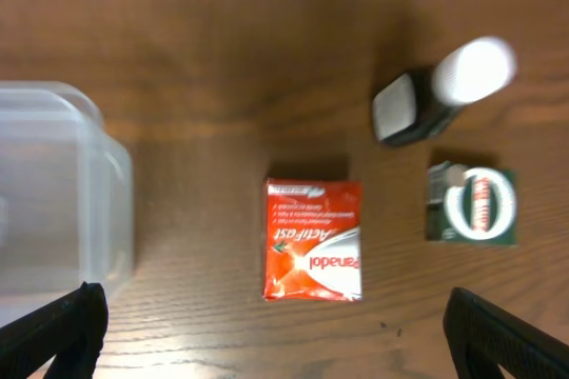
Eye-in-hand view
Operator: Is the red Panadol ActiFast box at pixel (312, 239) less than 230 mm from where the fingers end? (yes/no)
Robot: Yes.
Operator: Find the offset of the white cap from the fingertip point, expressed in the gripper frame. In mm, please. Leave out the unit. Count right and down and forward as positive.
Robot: [+95, -39, +129]
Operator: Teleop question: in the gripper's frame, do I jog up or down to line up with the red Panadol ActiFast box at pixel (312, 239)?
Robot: down
